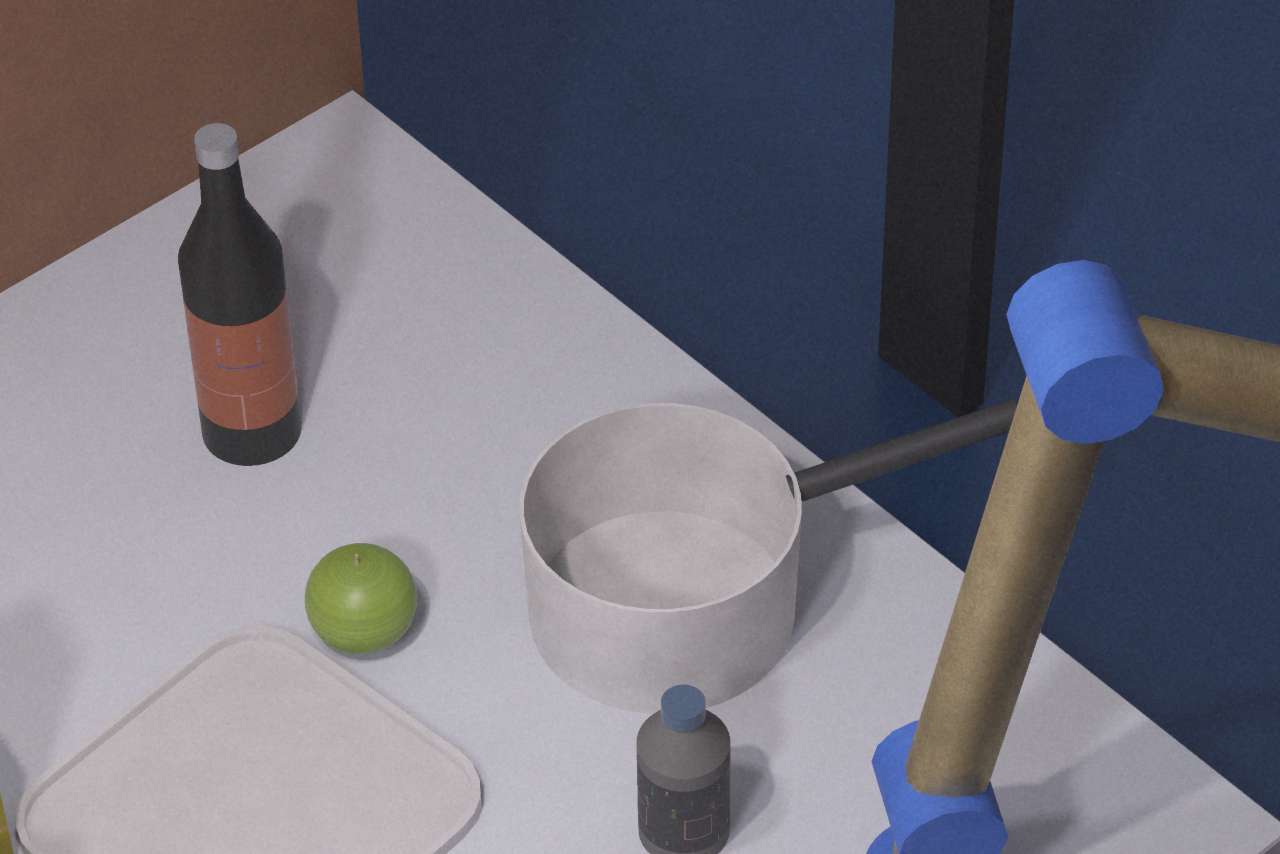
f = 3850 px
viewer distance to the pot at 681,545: 2.85m
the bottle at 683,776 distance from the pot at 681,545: 0.30m
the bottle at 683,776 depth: 2.58m
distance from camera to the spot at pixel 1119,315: 2.23m
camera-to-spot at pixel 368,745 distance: 2.72m
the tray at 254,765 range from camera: 2.71m
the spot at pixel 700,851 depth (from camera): 2.64m
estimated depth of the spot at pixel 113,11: 2.95m
